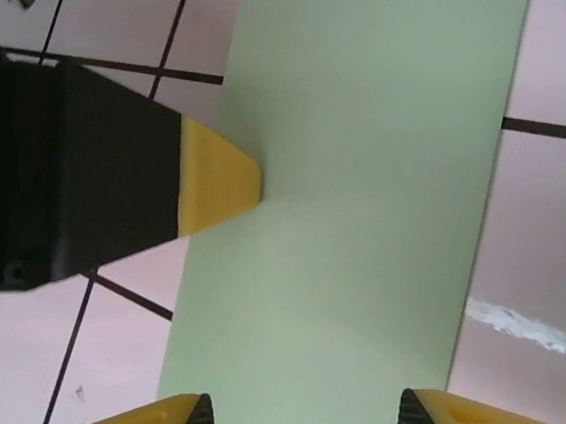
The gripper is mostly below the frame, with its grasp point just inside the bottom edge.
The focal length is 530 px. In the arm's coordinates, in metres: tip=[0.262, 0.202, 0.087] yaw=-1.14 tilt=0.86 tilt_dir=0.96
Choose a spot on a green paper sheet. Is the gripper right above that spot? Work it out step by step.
Green paper sheet: at (370, 63)
Spot straight below the gripper: (438, 393)
Gap right in the image ≈ -0.013 m
Gap up in the image ≈ 0.113 m
Image right, in the arm's axes = (cos(yaw), sin(yaw)) = (cos(-1.14), sin(-1.14)) = (0.418, -0.909)
Image up, in the arm's axes = (-sin(yaw), cos(yaw)) = (0.909, 0.418)
Move = gap right × image right + gap up × image up = -0.013 × (0.418, -0.909) + 0.113 × (0.909, 0.418) = (0.097, 0.059) m
New position = tip + move = (0.262, 0.202) + (0.097, 0.059) = (0.359, 0.261) m
Length of the move = √(0.097² + 0.059²) = 0.114 m
Lined up (within 0.02 m)? 0.114 ≥ 0.02, so no
